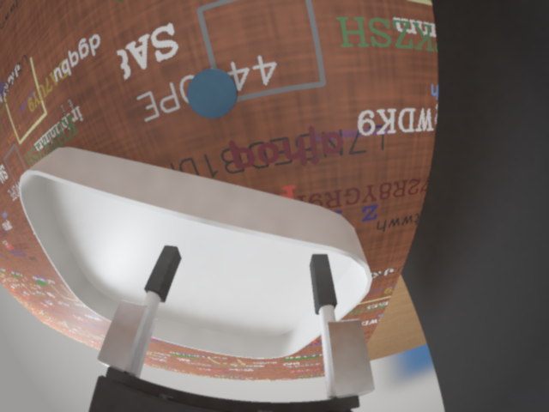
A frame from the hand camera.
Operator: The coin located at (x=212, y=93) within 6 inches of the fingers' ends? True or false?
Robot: True
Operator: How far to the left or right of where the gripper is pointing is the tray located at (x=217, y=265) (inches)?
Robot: Left 1.0 inches
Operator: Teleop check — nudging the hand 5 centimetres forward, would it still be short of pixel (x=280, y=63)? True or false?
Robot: False
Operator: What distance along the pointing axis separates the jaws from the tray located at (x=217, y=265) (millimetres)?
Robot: About 20 millimetres
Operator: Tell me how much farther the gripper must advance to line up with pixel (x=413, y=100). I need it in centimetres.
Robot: About 2.1 centimetres
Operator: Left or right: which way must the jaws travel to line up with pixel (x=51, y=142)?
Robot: Left
